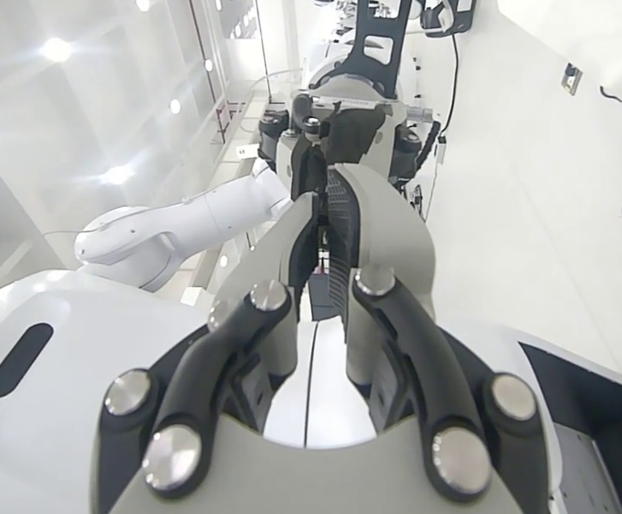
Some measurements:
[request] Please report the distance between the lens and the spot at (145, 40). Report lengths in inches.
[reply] The spot at (145, 40) sits about 231.3 inches away.
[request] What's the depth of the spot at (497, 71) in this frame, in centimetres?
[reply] Estimated at 211.3 centimetres.
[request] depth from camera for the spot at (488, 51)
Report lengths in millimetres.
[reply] I'd say 2211 millimetres.
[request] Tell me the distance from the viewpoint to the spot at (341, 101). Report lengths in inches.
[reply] I'd say 8.4 inches.
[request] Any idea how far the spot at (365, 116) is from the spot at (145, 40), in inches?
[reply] Estimated: 287.8 inches.
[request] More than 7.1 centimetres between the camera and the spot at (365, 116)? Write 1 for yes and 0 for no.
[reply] 1
